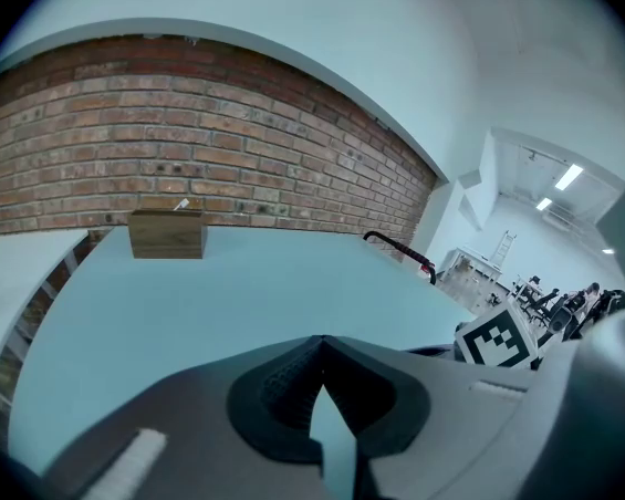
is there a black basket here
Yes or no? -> no
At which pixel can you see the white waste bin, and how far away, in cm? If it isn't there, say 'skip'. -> skip
For this image, determine the depth of pixel x=400, y=166. A rough figure will do. Tell me briefly. -> Around 96 cm.
Point to a wooden box. If it isn't there, say 'skip'. -> x=167, y=235
Guess how far pixel x=318, y=264 is from the lens. A rough figure will do. Tell me briefly. -> Roughly 54 cm.
